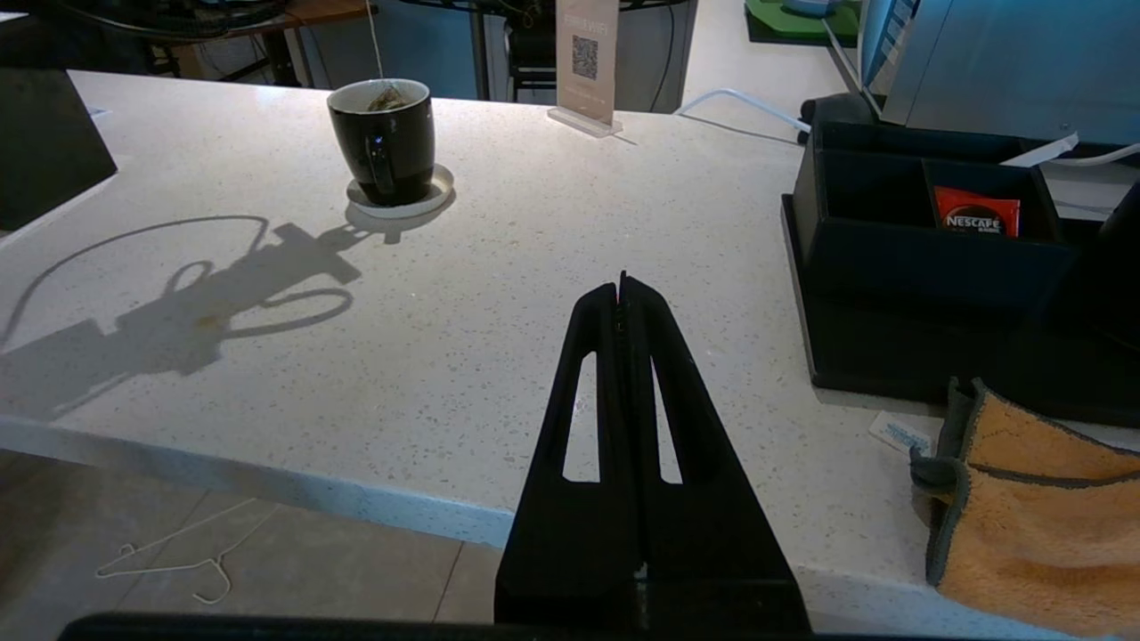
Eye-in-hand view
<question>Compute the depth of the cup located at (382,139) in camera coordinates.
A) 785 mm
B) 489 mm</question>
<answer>B</answer>
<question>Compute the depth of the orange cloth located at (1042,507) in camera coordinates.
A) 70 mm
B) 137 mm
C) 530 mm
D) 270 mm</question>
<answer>D</answer>
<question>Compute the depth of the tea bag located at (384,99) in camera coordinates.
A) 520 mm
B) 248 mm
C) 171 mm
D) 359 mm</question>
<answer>A</answer>
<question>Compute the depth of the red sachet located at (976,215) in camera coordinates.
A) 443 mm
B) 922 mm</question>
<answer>A</answer>
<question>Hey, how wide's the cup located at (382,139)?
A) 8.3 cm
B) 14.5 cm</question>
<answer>A</answer>
